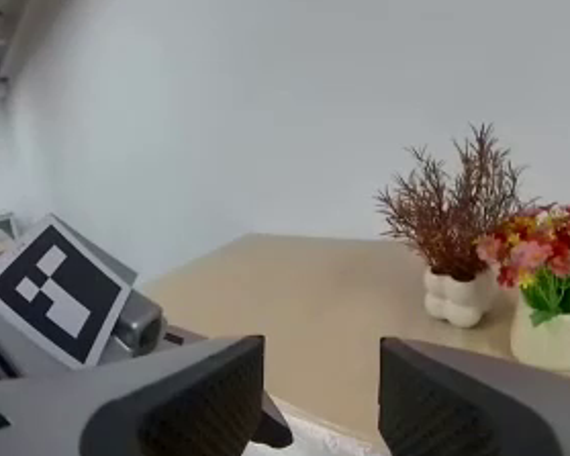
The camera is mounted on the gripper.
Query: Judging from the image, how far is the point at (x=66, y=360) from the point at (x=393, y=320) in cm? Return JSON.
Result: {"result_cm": 47.6}
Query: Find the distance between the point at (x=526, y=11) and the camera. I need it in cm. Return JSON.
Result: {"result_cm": 46.6}
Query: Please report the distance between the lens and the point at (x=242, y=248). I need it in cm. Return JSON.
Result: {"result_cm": 101.1}
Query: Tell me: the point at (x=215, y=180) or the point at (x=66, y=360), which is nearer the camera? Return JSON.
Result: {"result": "point at (x=66, y=360)"}
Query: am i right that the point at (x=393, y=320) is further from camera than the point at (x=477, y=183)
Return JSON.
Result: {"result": true}
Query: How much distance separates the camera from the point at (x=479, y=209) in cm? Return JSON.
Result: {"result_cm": 35.4}
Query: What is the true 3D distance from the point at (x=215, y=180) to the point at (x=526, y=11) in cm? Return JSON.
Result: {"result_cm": 116.6}
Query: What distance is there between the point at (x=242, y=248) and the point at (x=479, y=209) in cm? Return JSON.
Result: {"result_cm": 77.0}
